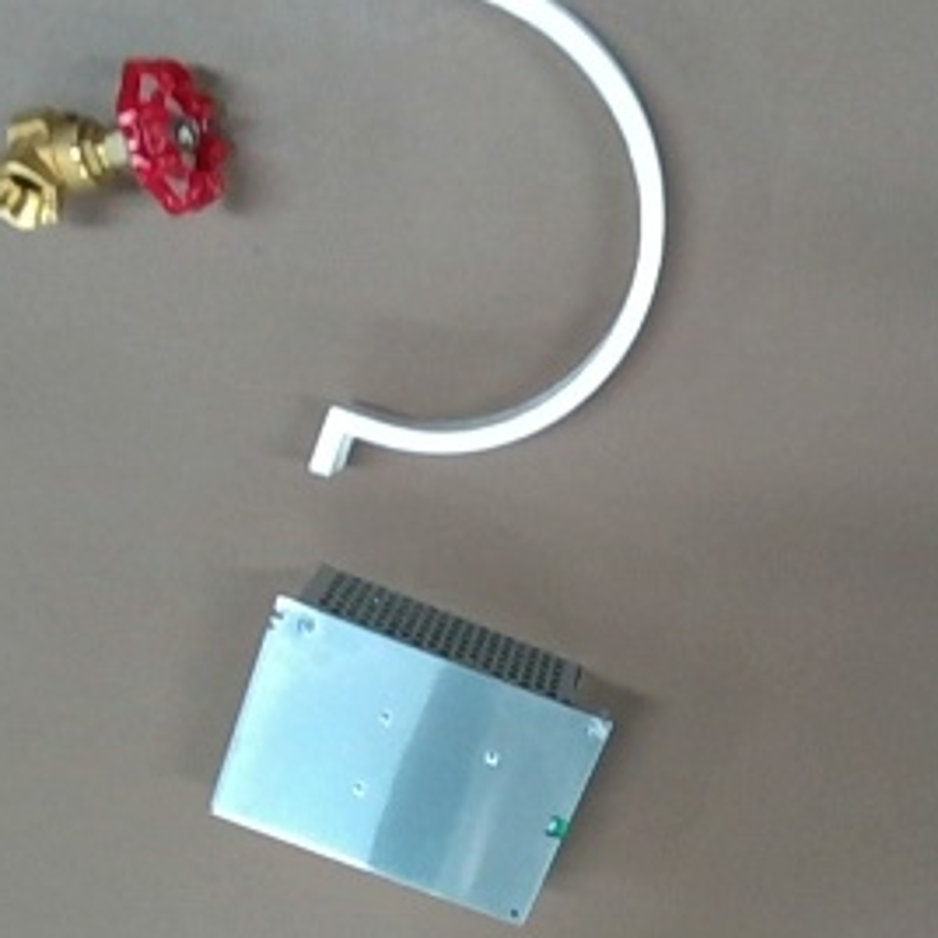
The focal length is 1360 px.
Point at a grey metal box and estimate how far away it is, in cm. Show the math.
Position in the image: (414, 747)
Edges: (251, 683), (579, 804)
Size in the image = sqrt((579 - 251)**2 + (804 - 683)**2) = 350 px
Real size ~ 13.0 cm
Depth = focal length * real size / size in the image = 1360 * 13.0 / 350 = 50.5 cm
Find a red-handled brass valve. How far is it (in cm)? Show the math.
Position in the image: (166, 138)
Edges: (5, 152), (221, 132)
Size in the image = sqrt((221 - 5)**2 + (152 - 132)**2) = 217 px
Real size ~ 7.0 cm
Depth = focal length * real size / size in the image = 1360 * 7.0 / 217 = 43.9 cm
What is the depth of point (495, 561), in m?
0.52
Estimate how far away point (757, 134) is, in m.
0.46
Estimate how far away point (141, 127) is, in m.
0.43
